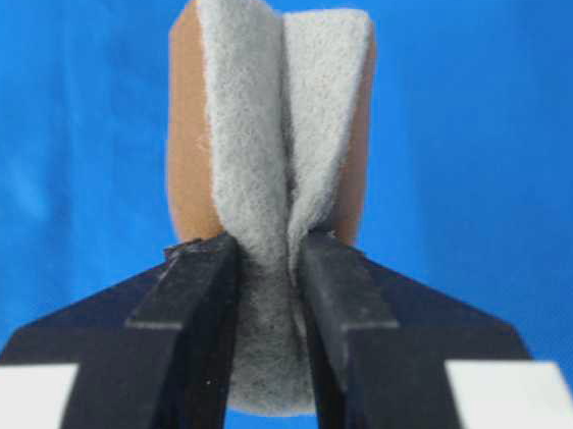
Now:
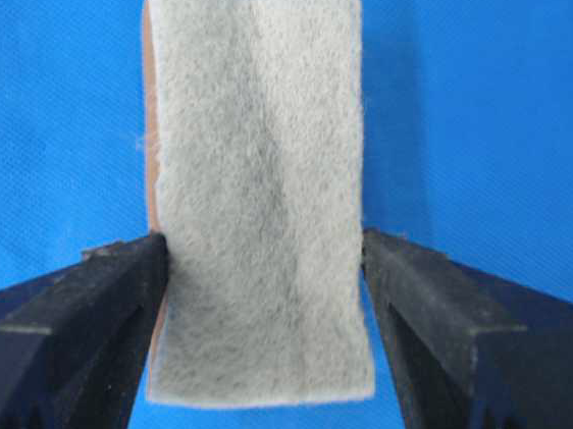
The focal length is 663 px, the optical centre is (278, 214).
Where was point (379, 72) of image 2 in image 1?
[545, 190]
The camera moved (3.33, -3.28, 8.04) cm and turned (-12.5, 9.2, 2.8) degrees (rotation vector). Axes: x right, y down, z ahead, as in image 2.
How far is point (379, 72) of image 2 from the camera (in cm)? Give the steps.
Match in image 1: (545, 190)
Lens distortion: small
Without the rotation = (545, 190) rotated by (12.5, -9.2, -2.8) degrees = (429, 36)
Disparity in x = 429 − 379 = 50 px
Pixels from centre = 429 − 278 = 151 px
Depth = (focal length × move right − pixels from centre × move ahead) / disparity = (663 × 3.33 − 151 × 8.04) / 50 = (2207.79 − 1214.04) / 50 = 993.75 / 50 = 19.9 cm
